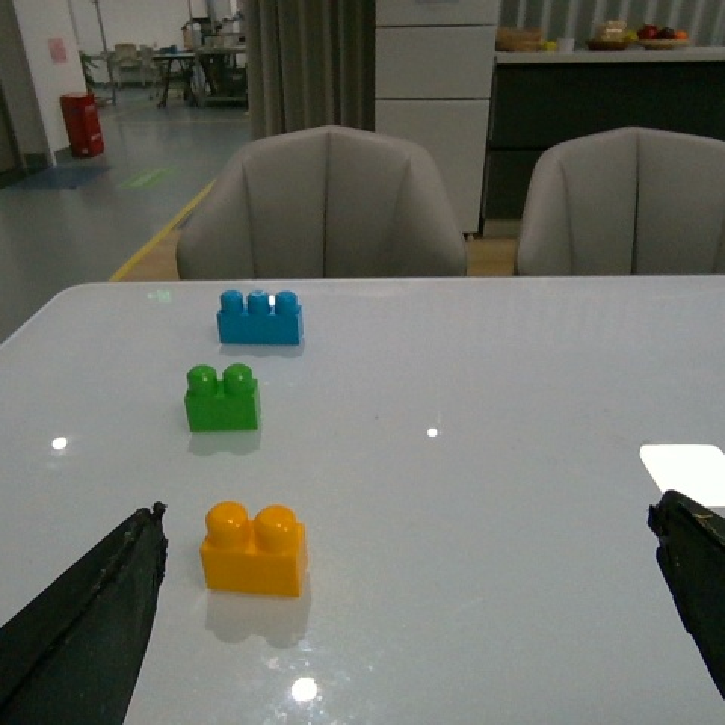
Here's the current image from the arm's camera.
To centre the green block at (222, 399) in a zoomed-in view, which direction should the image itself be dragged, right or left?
Right.
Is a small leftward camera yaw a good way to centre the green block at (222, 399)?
Yes.
